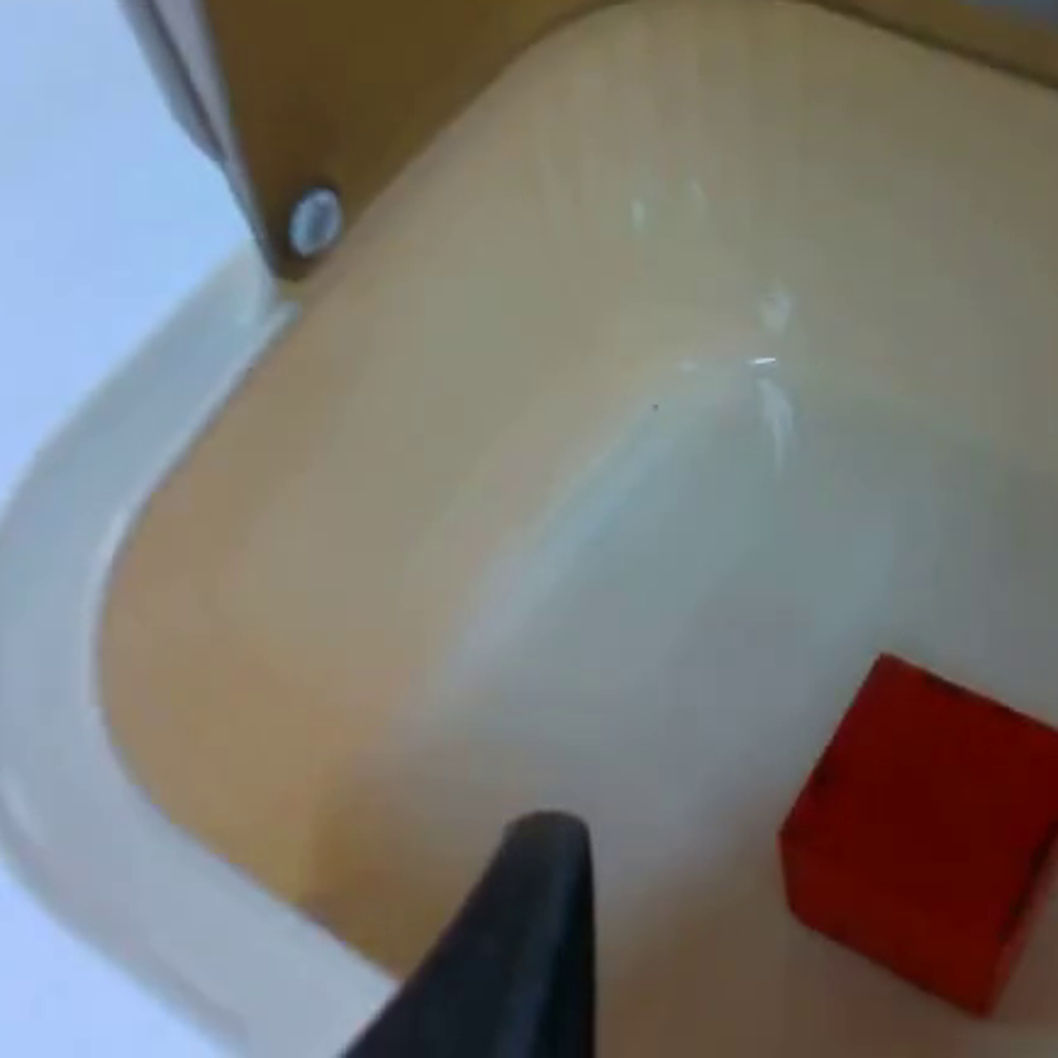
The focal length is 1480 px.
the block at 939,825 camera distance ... 29.1cm
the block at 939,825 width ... 4.9cm
